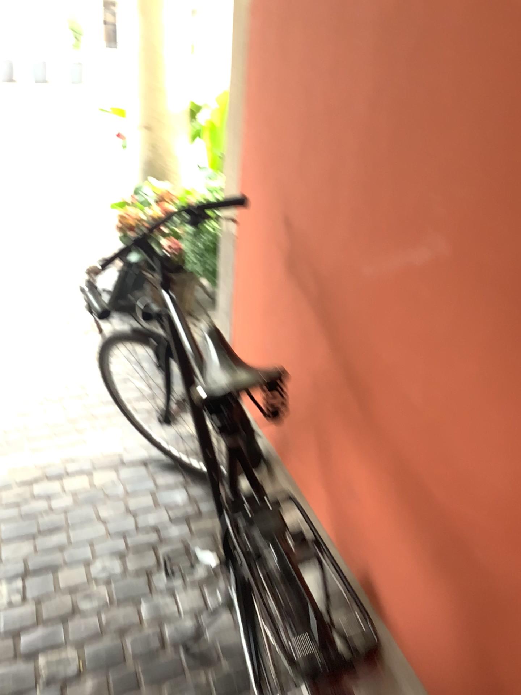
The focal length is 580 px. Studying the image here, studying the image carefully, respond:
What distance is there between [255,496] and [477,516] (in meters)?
0.40

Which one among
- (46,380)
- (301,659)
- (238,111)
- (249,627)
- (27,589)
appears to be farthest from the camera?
(46,380)

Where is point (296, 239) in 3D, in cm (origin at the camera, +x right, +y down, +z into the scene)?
(10, -27, 158)

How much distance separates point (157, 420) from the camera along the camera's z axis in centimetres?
252

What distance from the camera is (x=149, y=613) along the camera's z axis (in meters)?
1.69

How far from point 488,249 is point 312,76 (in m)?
0.74

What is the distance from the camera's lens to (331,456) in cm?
153

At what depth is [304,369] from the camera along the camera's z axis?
1610 mm

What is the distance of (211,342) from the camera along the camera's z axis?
0.99m

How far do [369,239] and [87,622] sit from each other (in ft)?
4.33

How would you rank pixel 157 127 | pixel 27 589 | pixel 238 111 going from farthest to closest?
pixel 157 127 → pixel 238 111 → pixel 27 589

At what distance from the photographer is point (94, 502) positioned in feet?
6.90

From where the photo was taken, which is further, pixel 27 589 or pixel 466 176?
pixel 27 589

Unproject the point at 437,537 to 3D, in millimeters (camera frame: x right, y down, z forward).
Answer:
(335, 373, 1097)

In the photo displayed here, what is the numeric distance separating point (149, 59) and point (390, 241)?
9.48ft

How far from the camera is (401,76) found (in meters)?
1.04

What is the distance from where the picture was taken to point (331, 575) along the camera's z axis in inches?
36.0

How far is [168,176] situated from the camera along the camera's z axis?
144 inches

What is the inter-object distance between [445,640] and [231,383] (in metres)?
0.66

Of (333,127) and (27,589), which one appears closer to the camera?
(333,127)

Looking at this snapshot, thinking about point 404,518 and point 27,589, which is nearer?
point 404,518

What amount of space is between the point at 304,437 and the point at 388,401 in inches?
19.2

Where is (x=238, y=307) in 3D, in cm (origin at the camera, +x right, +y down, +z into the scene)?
(-7, -12, 209)
